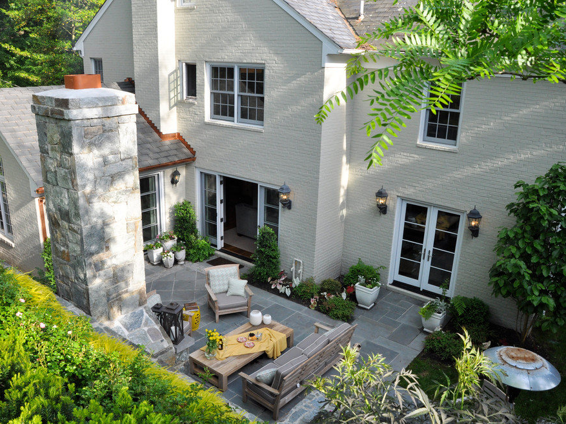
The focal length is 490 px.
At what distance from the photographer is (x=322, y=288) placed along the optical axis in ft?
39.1

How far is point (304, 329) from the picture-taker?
34.9ft

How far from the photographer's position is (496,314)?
35.4ft

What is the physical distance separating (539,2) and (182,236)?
1242 centimetres

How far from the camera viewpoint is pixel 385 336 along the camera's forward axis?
1046cm

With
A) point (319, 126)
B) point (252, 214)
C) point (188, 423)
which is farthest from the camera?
point (252, 214)

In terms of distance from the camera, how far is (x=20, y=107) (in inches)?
464

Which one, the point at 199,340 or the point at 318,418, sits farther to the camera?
the point at 199,340

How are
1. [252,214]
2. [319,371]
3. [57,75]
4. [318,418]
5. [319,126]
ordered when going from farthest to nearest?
1. [57,75]
2. [252,214]
3. [319,126]
4. [319,371]
5. [318,418]

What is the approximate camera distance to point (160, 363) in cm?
691

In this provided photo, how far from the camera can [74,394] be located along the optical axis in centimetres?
412

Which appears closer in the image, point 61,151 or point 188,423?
point 188,423

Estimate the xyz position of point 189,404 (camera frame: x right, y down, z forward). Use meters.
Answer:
(-0.79, 1.63, 4.14)

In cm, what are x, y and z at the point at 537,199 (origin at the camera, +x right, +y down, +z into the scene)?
(466, -23, 903)

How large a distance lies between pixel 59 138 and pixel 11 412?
361 cm

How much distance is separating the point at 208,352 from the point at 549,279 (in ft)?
20.9

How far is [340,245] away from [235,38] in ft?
19.1

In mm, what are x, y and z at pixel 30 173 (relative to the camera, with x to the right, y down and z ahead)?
(-5423, -839, 10522)

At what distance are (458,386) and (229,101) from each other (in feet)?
32.6

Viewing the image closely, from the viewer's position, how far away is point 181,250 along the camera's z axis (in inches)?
534

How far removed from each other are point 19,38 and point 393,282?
1111 inches

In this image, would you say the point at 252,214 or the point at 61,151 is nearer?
the point at 61,151

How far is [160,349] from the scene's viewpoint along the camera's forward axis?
6.92 meters
